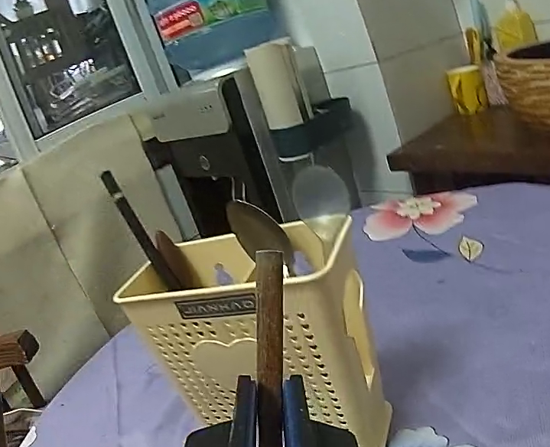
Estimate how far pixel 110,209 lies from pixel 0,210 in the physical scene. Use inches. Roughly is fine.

I'd say 11 in.

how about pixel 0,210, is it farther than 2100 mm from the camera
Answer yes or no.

no

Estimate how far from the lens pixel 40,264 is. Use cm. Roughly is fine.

Estimated at 99 cm.

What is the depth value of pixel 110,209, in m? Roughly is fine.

Approximately 1.09 m.

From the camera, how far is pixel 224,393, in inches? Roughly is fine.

Roughly 11 in from the viewpoint.

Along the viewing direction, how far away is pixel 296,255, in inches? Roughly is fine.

I'd estimate 12 in.

